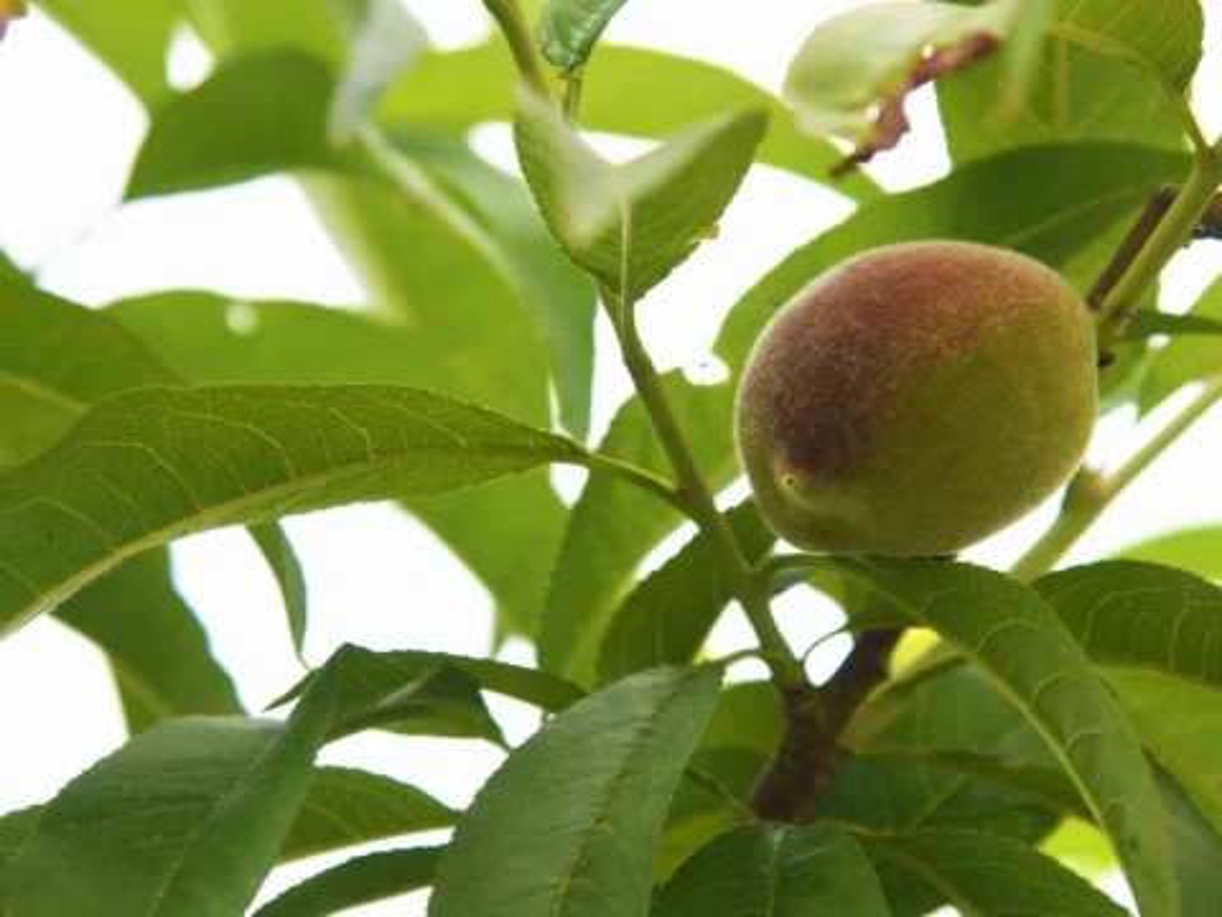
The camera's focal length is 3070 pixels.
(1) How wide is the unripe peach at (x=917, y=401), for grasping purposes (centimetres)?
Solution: Something like 3.2 cm.
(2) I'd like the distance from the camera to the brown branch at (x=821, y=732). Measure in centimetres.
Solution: Its depth is about 35.4 cm.
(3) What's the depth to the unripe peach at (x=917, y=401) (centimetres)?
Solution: Roughly 31.8 cm from the viewpoint.
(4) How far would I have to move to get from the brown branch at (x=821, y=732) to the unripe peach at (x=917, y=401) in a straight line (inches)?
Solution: About 2.1 in apart.
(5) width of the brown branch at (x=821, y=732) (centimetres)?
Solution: The brown branch at (x=821, y=732): about 0.9 cm.
